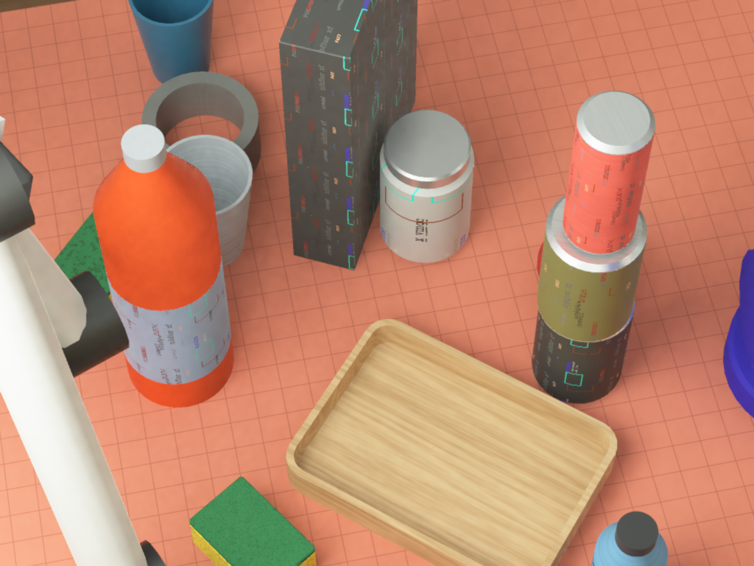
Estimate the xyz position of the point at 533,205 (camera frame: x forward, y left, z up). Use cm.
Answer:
(176.0, -13.5, 6.6)

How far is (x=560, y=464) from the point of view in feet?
5.340

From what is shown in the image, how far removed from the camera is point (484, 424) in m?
1.646

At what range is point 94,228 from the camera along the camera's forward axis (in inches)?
67.62

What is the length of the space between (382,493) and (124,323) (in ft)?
0.801

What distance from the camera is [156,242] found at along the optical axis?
1.455 m

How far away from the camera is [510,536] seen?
1.595m

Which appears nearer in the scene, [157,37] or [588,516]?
[588,516]

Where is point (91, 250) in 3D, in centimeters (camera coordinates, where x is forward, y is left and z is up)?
(170.6, 23.9, 2.7)

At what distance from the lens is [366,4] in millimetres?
1501

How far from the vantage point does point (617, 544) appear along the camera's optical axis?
57.70 inches

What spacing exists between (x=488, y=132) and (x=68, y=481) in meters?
0.616

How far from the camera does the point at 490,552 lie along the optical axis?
158.8cm

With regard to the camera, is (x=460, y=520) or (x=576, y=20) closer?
(x=460, y=520)

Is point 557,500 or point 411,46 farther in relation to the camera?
point 411,46

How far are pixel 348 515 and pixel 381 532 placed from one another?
0.099 feet

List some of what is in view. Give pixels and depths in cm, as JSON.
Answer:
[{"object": "cup", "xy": [176, 39], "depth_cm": 175.2}, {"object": "bottle", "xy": [165, 271], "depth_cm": 148.0}]

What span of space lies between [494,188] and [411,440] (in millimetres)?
257
